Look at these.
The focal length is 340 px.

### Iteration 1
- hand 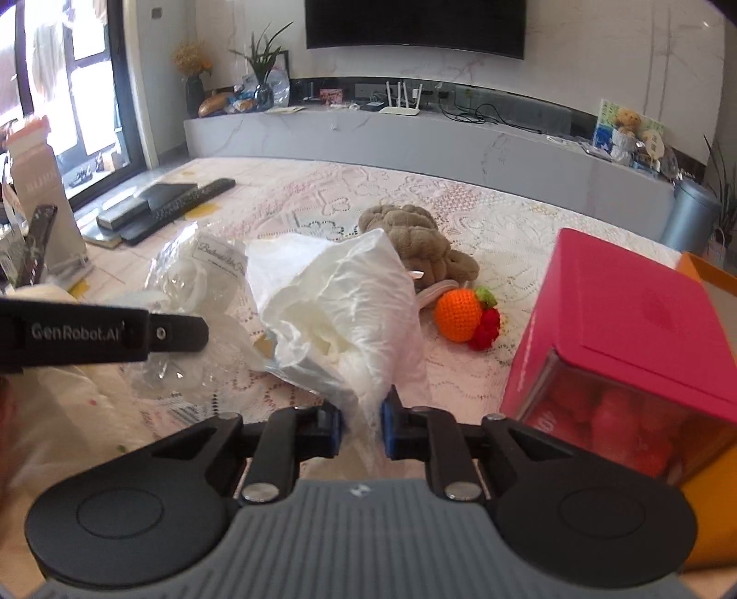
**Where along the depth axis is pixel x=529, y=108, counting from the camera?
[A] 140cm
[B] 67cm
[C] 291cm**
[A]

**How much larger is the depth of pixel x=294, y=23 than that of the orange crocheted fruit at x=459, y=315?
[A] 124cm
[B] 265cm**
[A]

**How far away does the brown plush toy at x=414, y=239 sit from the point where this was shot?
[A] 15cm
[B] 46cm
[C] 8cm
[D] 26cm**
[D]

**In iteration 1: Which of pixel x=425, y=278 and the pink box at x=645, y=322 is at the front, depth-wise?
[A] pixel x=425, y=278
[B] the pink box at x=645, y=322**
[B]


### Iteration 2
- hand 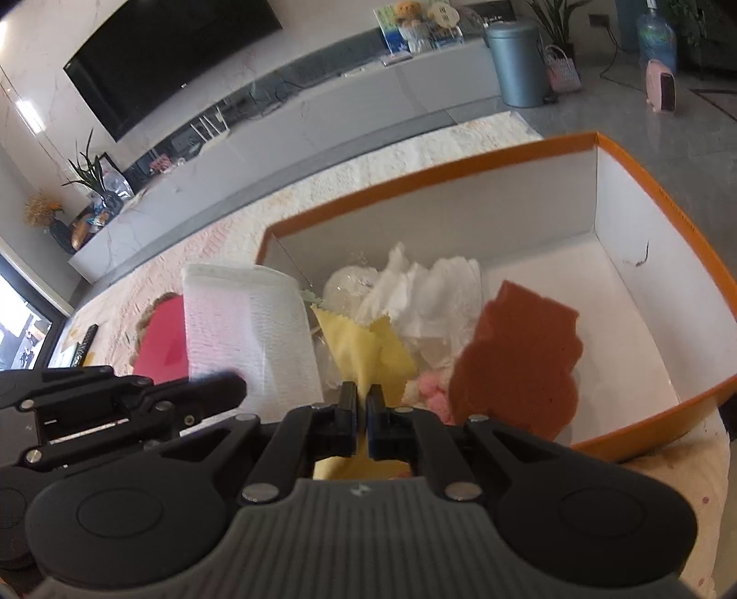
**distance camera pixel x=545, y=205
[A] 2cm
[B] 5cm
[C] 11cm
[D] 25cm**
[D]

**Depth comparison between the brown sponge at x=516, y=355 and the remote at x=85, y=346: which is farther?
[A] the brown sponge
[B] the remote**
[B]

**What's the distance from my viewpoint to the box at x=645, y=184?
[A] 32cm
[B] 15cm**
[B]

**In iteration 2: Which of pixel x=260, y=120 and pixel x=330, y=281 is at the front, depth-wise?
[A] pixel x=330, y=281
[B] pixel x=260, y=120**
[A]

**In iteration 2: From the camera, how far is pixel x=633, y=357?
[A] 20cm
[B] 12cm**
[A]

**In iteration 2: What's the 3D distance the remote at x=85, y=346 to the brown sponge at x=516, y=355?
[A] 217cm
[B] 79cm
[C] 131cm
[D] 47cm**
[B]

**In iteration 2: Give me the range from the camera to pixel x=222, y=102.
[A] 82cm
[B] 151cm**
[B]

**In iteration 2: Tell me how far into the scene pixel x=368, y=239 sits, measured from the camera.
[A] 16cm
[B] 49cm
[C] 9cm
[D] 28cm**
[D]

